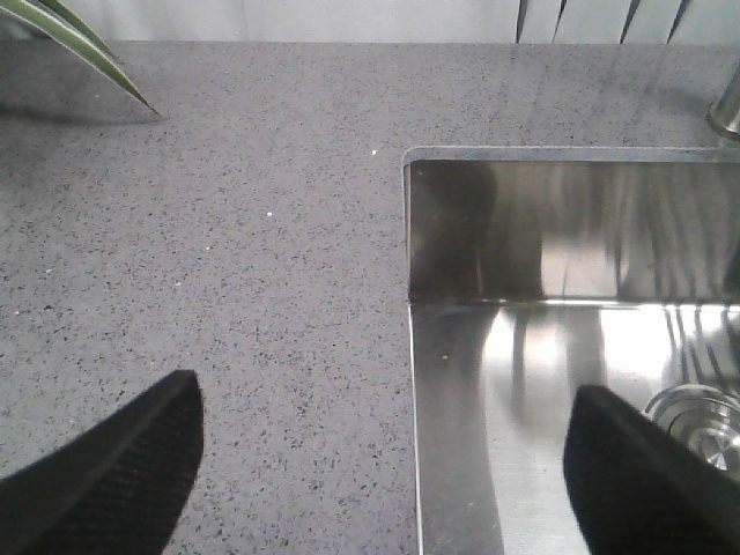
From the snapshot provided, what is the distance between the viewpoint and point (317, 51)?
57.8 cm

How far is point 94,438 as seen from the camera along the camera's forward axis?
3.39 inches

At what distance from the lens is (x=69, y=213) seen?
423mm

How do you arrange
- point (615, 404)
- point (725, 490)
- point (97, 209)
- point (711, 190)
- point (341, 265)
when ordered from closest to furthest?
1. point (725, 490)
2. point (615, 404)
3. point (341, 265)
4. point (97, 209)
5. point (711, 190)

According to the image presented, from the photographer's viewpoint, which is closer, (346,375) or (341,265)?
(346,375)

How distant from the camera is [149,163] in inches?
18.14

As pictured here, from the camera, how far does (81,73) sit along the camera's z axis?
54.4 centimetres

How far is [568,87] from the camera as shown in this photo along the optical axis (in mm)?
539

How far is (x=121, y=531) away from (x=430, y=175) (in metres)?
0.401

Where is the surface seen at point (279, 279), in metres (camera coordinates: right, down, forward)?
(-0.053, 0.016, 0.384)

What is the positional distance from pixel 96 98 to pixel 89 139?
5.9cm

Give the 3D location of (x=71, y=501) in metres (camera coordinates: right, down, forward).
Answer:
(-0.036, 0.031, 0.072)

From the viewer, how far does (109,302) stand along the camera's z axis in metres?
0.371

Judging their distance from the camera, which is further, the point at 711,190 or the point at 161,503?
the point at 711,190

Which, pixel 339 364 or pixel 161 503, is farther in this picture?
pixel 339 364

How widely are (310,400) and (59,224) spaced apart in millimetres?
234

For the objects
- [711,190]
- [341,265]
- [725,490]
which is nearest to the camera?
[725,490]

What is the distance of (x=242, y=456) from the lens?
30.6 cm

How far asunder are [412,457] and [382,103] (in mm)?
326

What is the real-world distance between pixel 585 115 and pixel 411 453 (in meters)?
0.354

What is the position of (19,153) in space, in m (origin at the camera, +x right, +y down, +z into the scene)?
(-0.277, -0.084, 0.467)

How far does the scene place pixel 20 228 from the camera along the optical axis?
16.26 inches

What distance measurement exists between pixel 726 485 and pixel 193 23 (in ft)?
1.988
